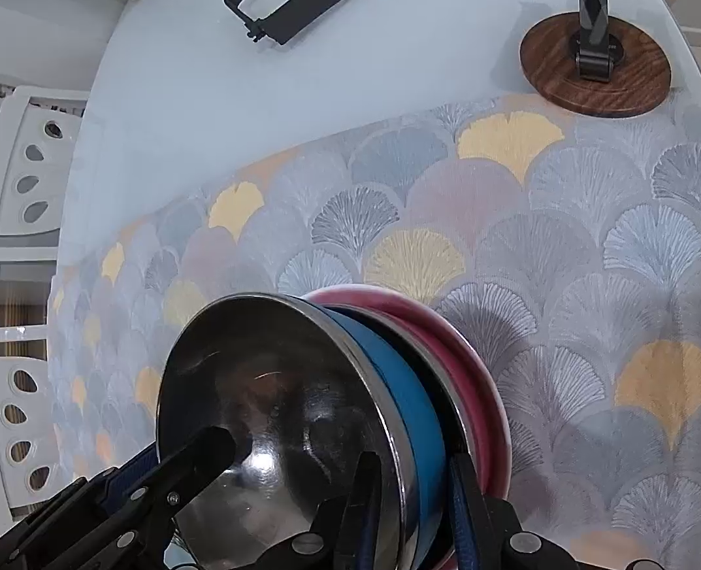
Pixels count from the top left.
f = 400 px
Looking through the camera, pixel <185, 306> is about 30.2 cm away.
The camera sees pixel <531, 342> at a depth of 17.5 cm.
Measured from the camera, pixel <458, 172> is 20.3 cm away.
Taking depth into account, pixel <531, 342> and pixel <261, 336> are 12.2 cm apart.
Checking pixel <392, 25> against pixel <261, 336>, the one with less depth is pixel <261, 336>.
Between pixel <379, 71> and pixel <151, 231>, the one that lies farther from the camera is pixel <151, 231>.
